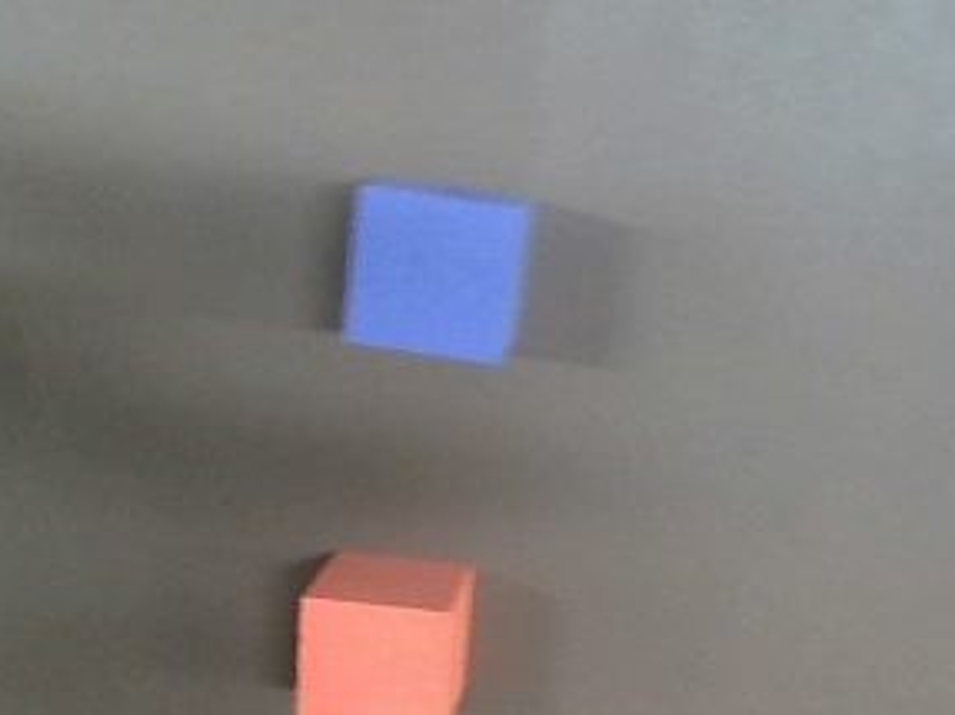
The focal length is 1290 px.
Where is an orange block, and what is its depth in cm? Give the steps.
Position in the image: (384, 620)
Opposite edges: (300, 639), (466, 655)
Size in the image = √((466 - 300)² + (655 - 639)²) = 167 px
Physical size ≈ 6.8 cm
Distance = focal length × physical size / size in the image = 1290 × 6.8 / 167 = 52.5 cm
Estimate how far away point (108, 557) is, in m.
0.581
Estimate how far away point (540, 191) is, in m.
0.525
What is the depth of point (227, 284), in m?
0.542
